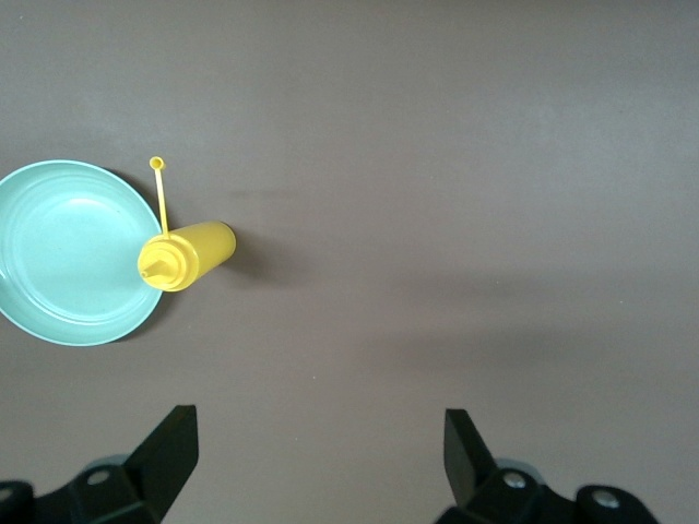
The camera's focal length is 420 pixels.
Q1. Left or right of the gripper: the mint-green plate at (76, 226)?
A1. Left.

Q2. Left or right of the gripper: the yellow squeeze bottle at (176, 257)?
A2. Left.

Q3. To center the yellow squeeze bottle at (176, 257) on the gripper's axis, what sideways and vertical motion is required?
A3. Left 12 cm; up 5 cm.

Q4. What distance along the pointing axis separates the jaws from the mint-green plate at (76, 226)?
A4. 30 cm.

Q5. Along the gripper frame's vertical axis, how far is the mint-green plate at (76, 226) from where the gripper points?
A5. Up 7 cm.

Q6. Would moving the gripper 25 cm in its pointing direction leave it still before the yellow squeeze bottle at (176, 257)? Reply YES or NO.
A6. NO.

